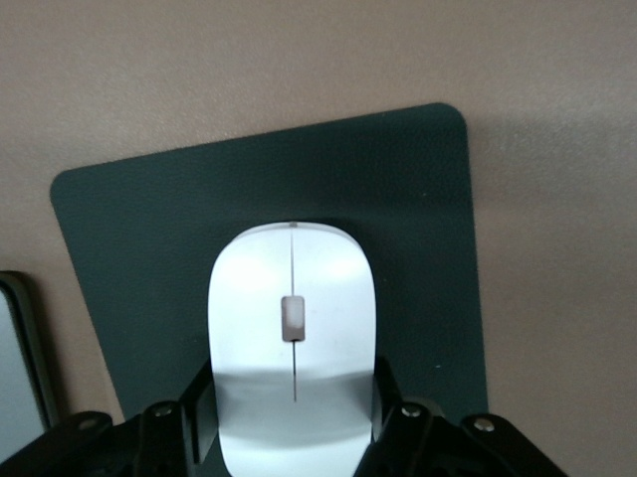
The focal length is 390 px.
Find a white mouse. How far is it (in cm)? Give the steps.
Pixel: (293, 283)
Edge pixels: (210, 349), (374, 349)
Apparent size = 374 − 210 = 164 px
Real size ≈ 5.8 cm
Distance = focal length × real size / apparent size = 390 × 5.8 / 164 = 13.8 cm
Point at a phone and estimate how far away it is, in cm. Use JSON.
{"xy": [27, 402], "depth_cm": 15.9}
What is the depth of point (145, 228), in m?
0.152
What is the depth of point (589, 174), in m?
0.146
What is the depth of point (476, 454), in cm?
10.3
